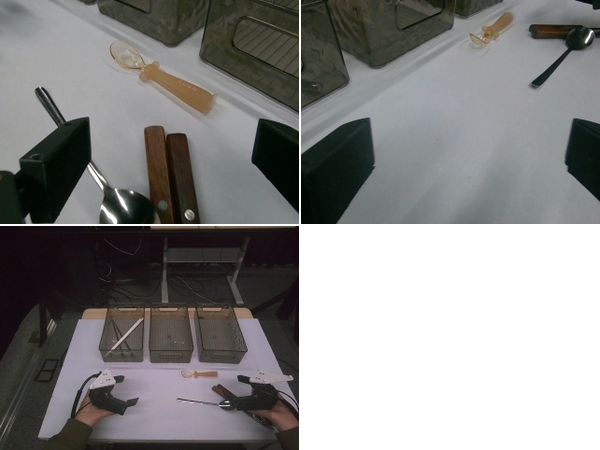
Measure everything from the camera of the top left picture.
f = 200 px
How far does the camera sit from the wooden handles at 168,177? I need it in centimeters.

13.8 cm

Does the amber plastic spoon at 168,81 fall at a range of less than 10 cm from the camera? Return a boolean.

False

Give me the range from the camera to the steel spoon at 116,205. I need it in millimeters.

115 mm

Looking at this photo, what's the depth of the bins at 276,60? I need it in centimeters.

22.0 cm

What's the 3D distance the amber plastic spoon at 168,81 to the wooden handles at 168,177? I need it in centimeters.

9.3 cm

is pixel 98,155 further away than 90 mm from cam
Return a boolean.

True

